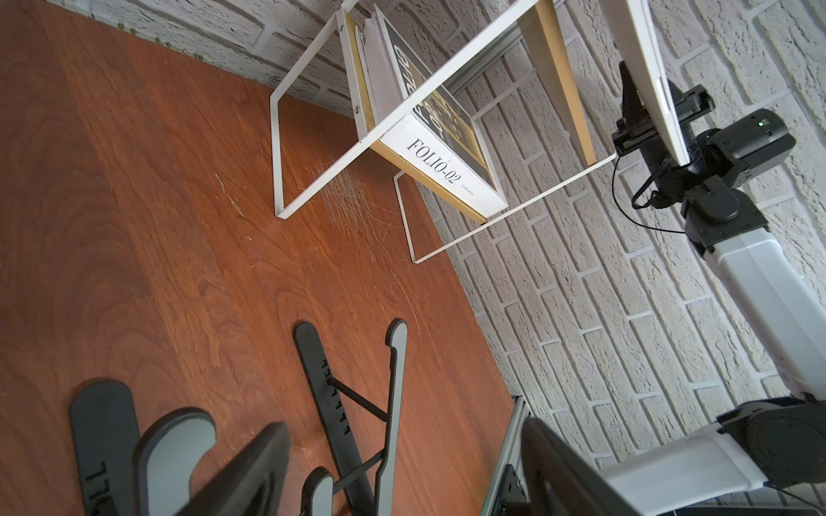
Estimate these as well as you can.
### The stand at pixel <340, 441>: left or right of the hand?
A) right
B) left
B) left

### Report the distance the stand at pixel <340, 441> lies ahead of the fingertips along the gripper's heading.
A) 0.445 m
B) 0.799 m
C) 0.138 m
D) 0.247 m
C) 0.138 m

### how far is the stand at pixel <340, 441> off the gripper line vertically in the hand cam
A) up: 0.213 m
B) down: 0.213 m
B) down: 0.213 m

